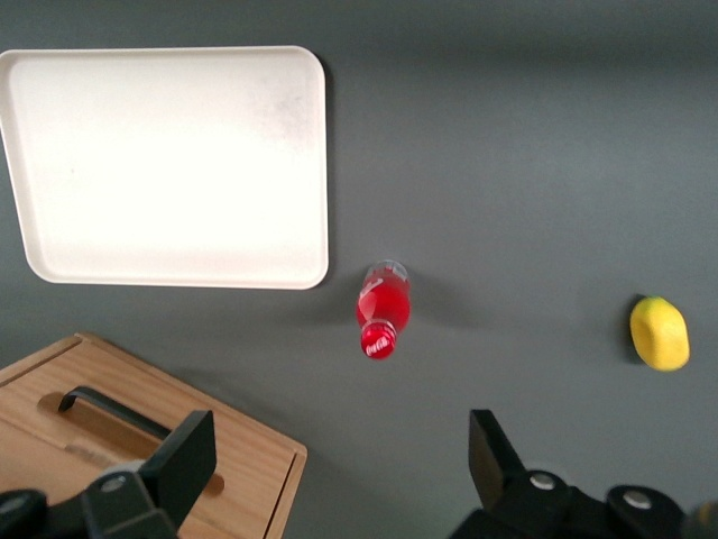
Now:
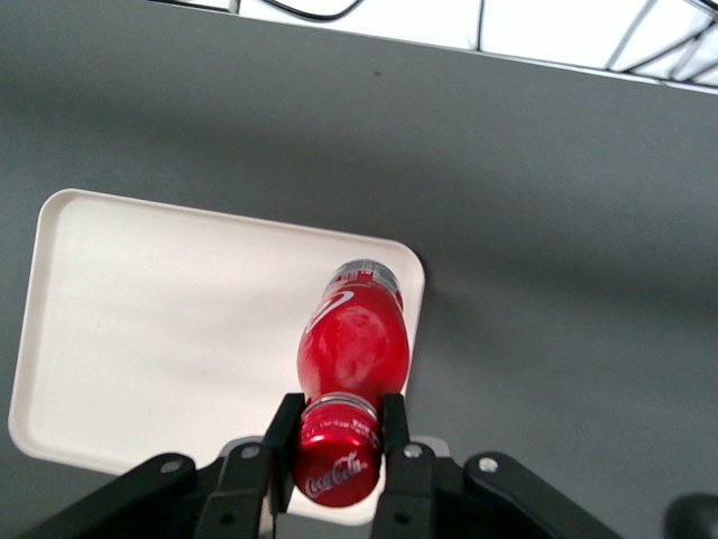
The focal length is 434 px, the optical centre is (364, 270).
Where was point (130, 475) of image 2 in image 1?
on the gripper
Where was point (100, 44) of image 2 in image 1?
out of view
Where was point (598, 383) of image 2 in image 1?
[491, 144]
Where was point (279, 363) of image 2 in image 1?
[226, 174]
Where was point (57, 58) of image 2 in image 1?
out of view
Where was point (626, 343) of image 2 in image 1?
[511, 104]
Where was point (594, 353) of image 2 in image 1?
[484, 118]
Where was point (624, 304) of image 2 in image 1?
[506, 69]
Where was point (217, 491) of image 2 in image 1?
on the gripper
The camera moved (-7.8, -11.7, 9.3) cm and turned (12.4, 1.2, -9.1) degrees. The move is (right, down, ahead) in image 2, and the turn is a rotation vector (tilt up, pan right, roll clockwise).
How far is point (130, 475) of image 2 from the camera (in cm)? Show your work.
Match in image 1: it moves with the camera, so can't triangulate
Estimated depth ≈ 10.0 cm
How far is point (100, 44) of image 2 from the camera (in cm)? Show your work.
Match in image 1: out of view, so can't triangulate
Estimated depth ≈ 43.5 cm
